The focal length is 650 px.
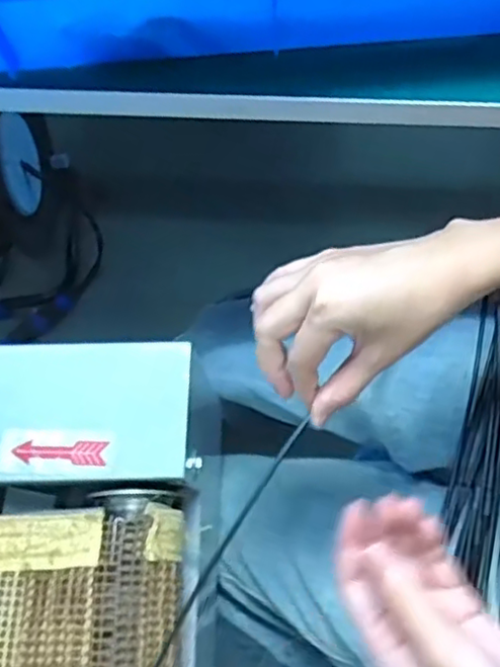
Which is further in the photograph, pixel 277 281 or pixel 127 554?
pixel 127 554

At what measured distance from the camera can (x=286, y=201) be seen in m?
1.088

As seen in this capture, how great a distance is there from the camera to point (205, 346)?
58.1 cm

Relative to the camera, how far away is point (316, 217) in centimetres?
110.3

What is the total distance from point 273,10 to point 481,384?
31.0cm

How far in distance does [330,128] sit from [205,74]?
7.9cm

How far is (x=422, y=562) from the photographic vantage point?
34.8 centimetres

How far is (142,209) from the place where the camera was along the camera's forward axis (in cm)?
109.6

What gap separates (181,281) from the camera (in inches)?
43.62

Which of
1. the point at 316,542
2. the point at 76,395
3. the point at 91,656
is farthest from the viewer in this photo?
the point at 316,542

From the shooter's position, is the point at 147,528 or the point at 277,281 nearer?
the point at 277,281

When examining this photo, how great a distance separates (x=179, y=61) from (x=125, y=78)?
0.033 meters

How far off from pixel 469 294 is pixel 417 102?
110mm

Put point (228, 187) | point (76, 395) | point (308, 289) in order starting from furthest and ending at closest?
point (228, 187) → point (76, 395) → point (308, 289)

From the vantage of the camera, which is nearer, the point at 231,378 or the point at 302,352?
the point at 302,352

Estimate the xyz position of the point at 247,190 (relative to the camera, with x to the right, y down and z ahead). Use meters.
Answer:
(-0.003, -0.245, 1.077)

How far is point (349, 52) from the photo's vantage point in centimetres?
36.2

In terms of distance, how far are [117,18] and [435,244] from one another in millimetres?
209

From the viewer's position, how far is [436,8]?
12.88 inches

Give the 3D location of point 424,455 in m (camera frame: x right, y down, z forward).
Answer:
(0.137, 0.092, 0.518)

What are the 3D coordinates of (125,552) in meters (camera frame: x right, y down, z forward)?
(-0.071, 0.124, 0.407)

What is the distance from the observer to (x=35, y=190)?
1015 mm

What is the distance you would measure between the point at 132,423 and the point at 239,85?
8.51 inches
